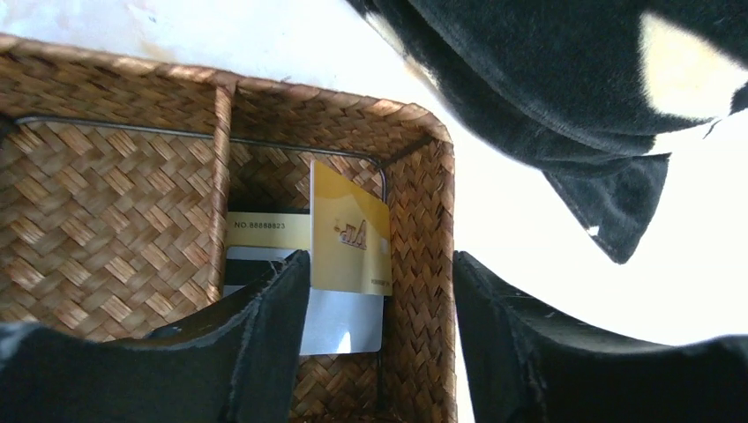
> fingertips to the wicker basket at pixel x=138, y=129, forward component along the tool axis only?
71 millimetres
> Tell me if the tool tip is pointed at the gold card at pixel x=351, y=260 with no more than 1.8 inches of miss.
Yes
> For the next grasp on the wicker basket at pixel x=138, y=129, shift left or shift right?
Left
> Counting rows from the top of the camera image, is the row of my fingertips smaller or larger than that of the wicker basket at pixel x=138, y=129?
Larger
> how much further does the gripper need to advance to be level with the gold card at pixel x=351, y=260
14 millimetres
